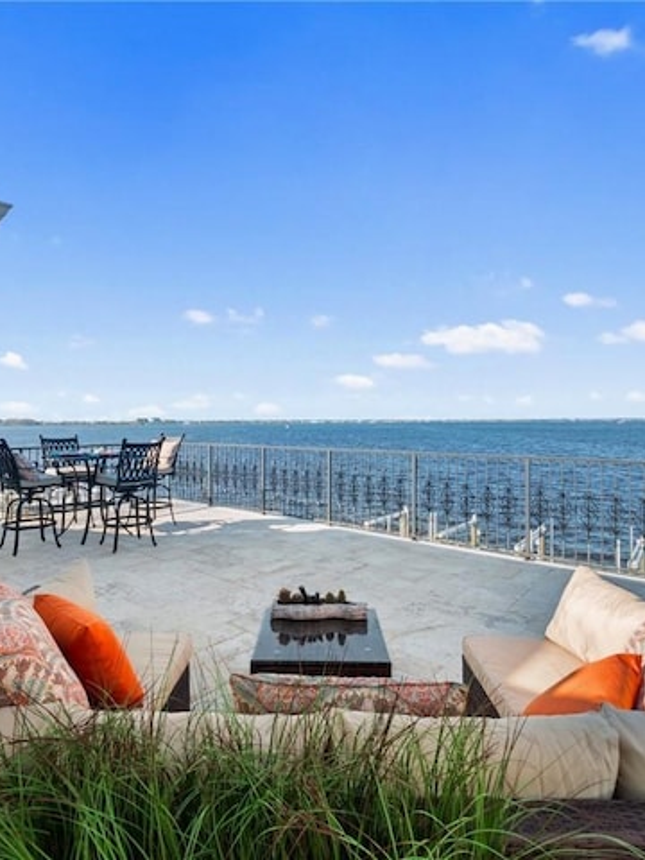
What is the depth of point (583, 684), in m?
1.345
